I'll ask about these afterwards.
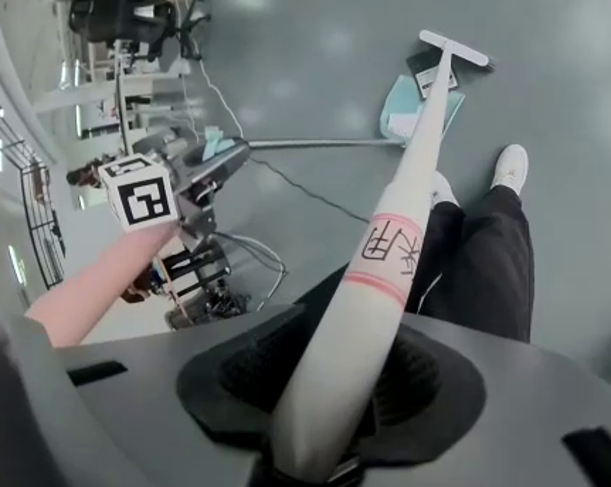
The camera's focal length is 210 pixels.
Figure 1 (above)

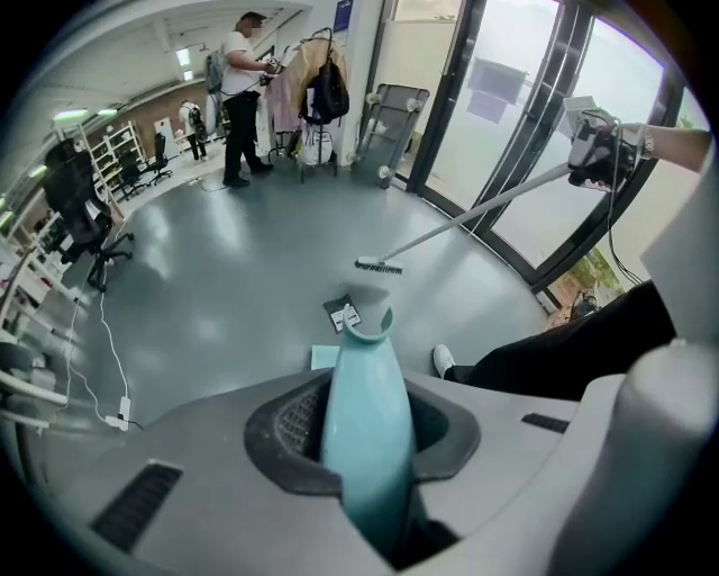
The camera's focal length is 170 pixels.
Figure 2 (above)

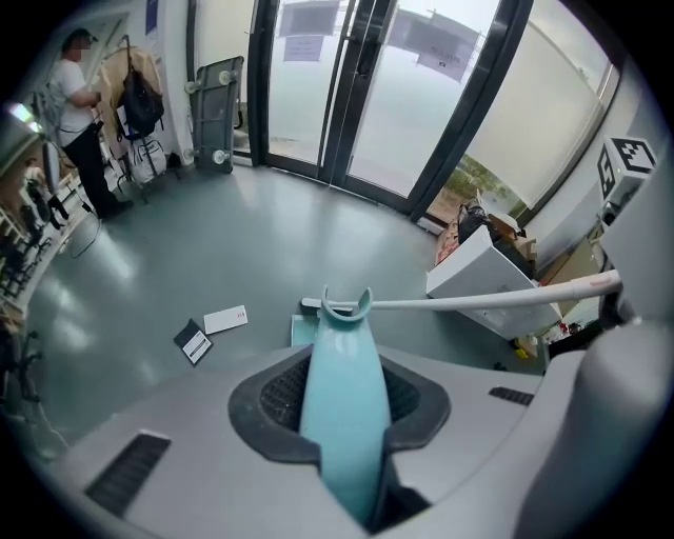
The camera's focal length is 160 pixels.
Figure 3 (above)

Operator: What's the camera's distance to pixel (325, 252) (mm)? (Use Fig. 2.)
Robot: 1091
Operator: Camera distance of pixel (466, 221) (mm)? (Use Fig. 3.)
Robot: 927
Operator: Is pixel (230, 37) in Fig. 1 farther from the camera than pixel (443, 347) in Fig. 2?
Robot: yes
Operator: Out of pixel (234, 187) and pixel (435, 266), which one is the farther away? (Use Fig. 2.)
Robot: pixel (234, 187)
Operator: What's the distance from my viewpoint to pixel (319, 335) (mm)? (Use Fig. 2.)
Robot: 790
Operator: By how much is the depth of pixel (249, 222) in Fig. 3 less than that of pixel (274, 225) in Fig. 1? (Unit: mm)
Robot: 622
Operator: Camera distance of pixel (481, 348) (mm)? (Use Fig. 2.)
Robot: 878
